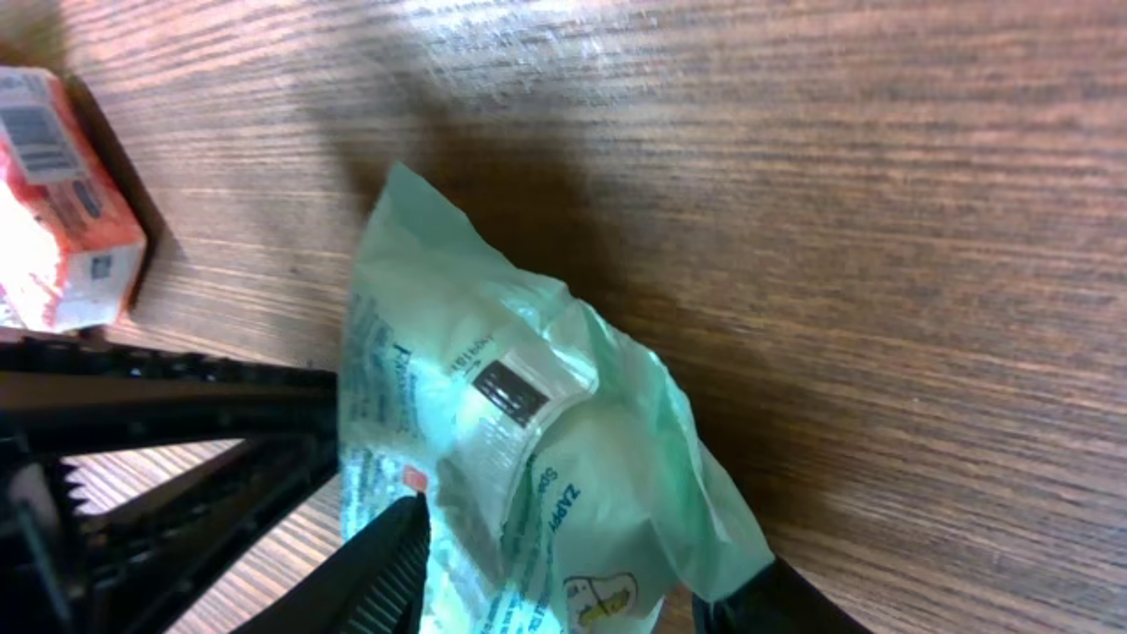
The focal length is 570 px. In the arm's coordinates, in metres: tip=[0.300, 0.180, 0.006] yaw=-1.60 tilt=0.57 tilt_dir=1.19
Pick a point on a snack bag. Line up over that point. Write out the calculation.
Snack bag: pixel (518, 414)
Where the gripper would land: (556, 525)
Gap right in the image ~ 0.002 m
Gap up in the image ~ 0.025 m
Image right, in the arm's axes = (cos(yaw), sin(yaw)) = (cos(-1.60), sin(-1.60)) = (-0.029, -1.000)
Image up, in the arm's axes = (-sin(yaw), cos(yaw)) = (1.000, -0.029)
Move = gap right * image right + gap up * image up = 0.002 * (-0.029, -1.000) + 0.025 * (1.000, -0.029) = (0.025, -0.003) m
Goal = tip + move = (0.300, 0.180) + (0.025, -0.003) = (0.325, 0.177) m
Length of the move = sqrt(0.025**2 + (-0.003)**2) = 0.025 m
Lined up already (within 0.02 m)? 0.025 >= 0.02, so no
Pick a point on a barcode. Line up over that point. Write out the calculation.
Barcode: pixel (41, 147)
Where the gripper would land: (556, 525)
Gap right in the image ~ -0.193 m
Gap up in the image ~ 0.064 m
Image right, in the arm's axes = (cos(yaw), sin(yaw)) = (cos(-1.60), sin(-1.60)) = (-0.029, -1.000)
Image up, in the arm's axes = (-sin(yaw), cos(yaw)) = (1.000, -0.029)
Move = gap right * image right + gap up * image up = -0.193 * (-0.029, -1.000) + 0.064 * (1.000, -0.029) = (0.070, 0.191) m
Goal = tip + move = (0.300, 0.180) + (0.070, 0.191) = (0.370, 0.371) m
Length of the move = sqrt(0.070**2 + 0.191**2) = 0.203 m
Lined up already (within 0.02 m)? 0.203 >= 0.02, so no
